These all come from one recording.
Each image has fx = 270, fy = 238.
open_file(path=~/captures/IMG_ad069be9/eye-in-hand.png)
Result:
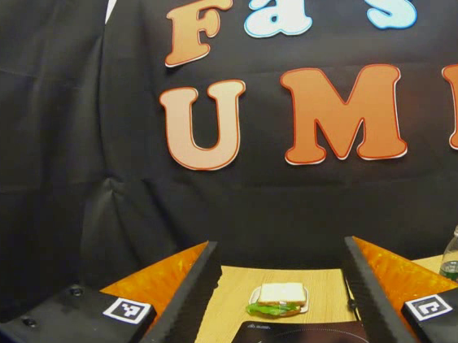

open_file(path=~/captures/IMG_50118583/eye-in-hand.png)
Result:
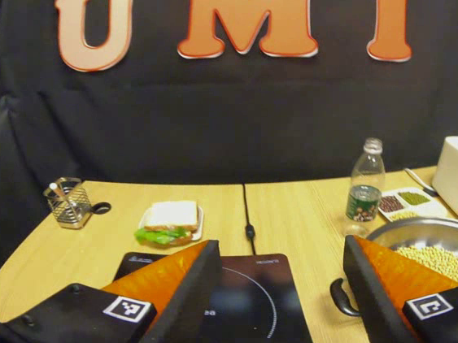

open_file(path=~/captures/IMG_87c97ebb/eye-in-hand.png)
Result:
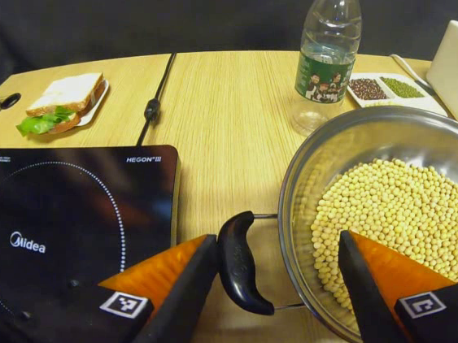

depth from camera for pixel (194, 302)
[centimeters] 11.1 centimetres.
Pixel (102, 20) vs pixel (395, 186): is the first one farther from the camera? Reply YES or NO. YES.
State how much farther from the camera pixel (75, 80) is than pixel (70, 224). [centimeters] 19.1 centimetres.
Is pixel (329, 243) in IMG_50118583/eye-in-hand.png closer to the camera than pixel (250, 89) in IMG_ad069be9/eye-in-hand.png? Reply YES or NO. YES.
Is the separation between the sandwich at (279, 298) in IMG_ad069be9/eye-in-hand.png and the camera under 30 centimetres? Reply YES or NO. NO.
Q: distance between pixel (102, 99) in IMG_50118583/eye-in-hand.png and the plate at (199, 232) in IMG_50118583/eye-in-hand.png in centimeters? 52.6 centimetres.
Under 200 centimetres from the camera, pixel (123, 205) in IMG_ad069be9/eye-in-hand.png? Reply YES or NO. YES.
